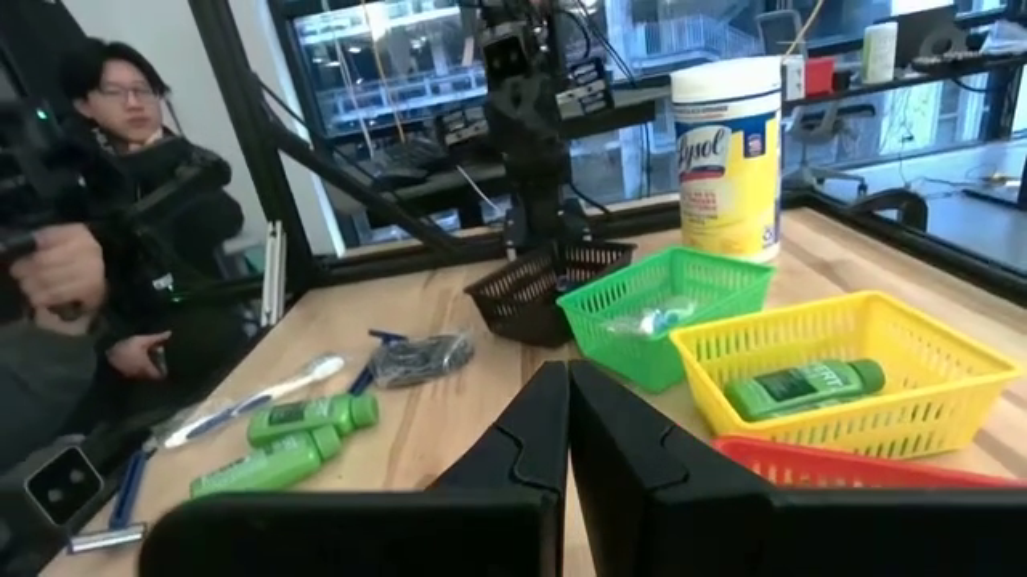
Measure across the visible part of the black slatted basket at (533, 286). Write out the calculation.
Actual span ~ 17.6 cm
Edges: (491, 329), (634, 247)
Apparent span = sqrt((634 - 491)**2 + (329 - 247)**2) = 165 px
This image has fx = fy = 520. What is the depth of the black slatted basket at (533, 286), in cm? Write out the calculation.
Distance = focal length * actual span / apparent span = 520 * 17.6 / 165 = 55.5 cm
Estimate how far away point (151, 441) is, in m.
0.437
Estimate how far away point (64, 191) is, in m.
0.618
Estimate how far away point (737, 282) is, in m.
0.464
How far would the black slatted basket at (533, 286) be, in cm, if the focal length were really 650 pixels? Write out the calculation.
Distance = focal length * actual span / apparent span = 650 * 17.6 / 165 = 69.3 cm
